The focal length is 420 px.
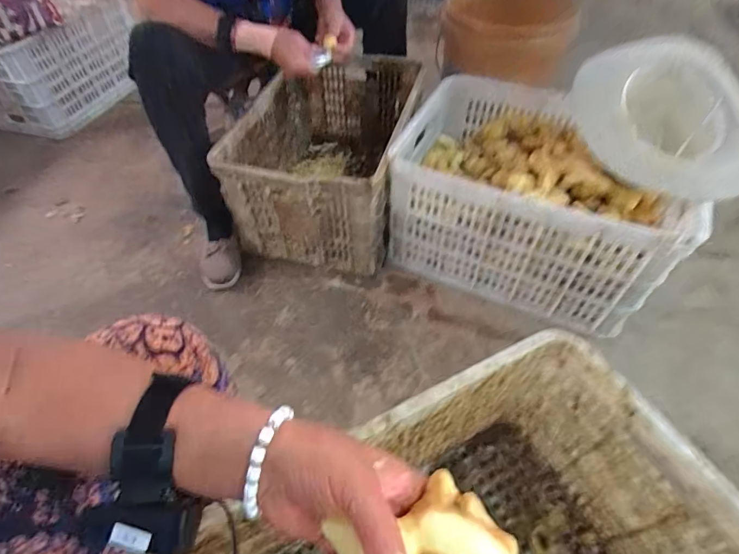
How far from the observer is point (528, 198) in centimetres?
72.9

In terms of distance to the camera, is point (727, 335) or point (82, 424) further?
point (727, 335)

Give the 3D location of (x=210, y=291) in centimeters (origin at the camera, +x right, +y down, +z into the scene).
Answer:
(-36.0, 3.4, 92.9)

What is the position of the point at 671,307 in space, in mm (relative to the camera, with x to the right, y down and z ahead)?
(615, 62, 890)

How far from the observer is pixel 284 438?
25.0cm

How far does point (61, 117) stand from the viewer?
1257mm

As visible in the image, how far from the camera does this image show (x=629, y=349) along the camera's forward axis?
32.84 inches

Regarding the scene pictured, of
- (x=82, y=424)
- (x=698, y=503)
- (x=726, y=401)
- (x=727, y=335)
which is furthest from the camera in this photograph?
(x=727, y=335)

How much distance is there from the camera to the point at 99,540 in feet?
1.098

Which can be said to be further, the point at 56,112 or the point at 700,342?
the point at 56,112

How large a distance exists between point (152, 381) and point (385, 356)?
590mm

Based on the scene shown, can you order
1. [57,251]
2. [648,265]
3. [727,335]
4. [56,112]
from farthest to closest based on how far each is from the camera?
[56,112] > [57,251] > [727,335] > [648,265]

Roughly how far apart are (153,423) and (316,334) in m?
0.601

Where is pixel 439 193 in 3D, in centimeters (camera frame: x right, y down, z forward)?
(13.0, -15.7, 79.9)

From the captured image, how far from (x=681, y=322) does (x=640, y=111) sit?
0.424 m

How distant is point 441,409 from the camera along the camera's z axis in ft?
1.707

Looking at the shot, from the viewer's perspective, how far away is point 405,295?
937 mm

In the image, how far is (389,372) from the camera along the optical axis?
816mm

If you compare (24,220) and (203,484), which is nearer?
(203,484)

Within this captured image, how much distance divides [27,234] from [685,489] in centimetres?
139.2

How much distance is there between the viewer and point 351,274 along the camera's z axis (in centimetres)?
95.6

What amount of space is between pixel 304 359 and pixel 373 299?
207 millimetres

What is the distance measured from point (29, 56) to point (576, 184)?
1501 millimetres
